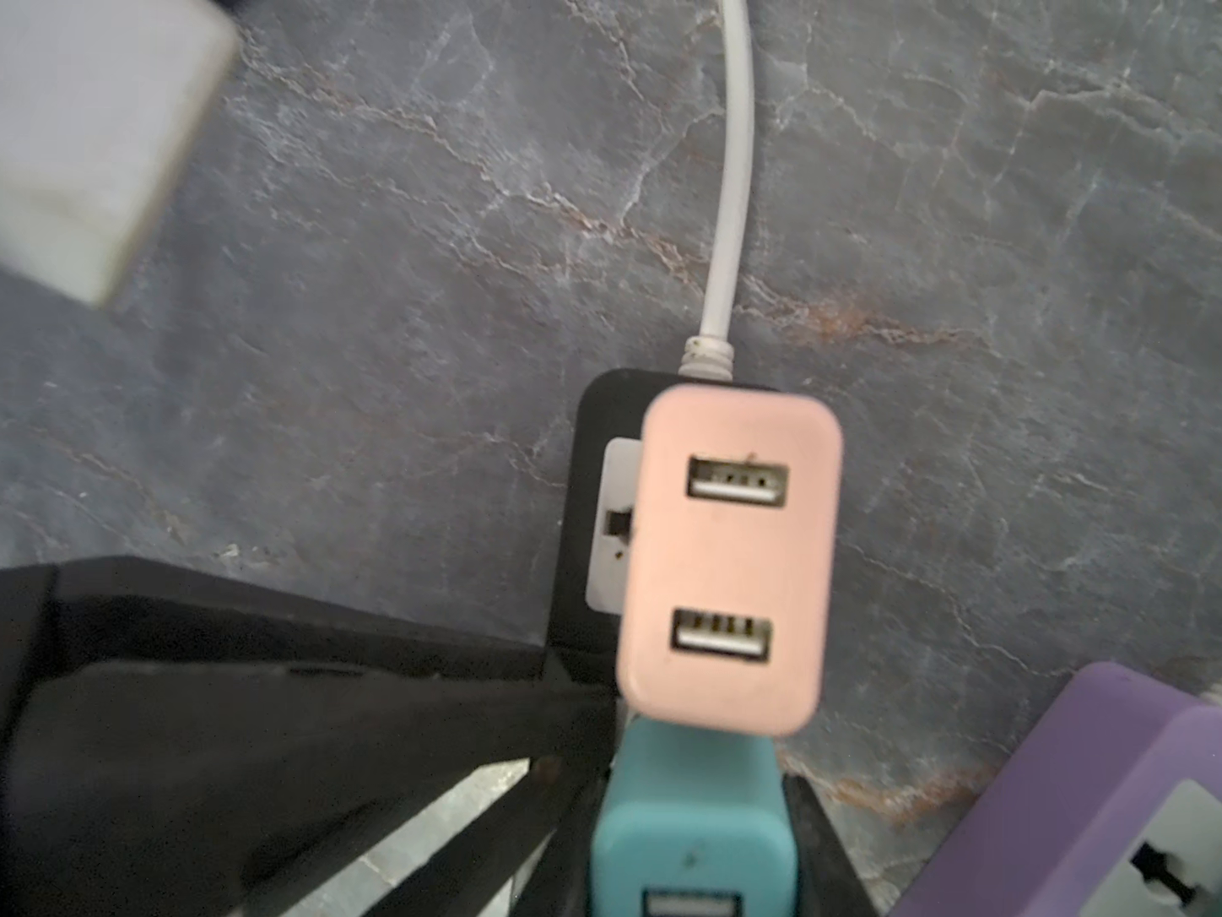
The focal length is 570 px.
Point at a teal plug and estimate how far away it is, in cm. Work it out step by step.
Pixel: (688, 834)
Endpoints: (588, 865), (798, 867)
Apparent size = √((798 - 588)² + (867 - 865)²) = 210 px
True size ≈ 2.6 cm
Depth = focal length · true size / apparent size = 570 · 2.6 / 210 = 7.1 cm
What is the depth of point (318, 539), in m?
0.156
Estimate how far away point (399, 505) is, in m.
0.155
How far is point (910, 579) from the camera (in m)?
0.144
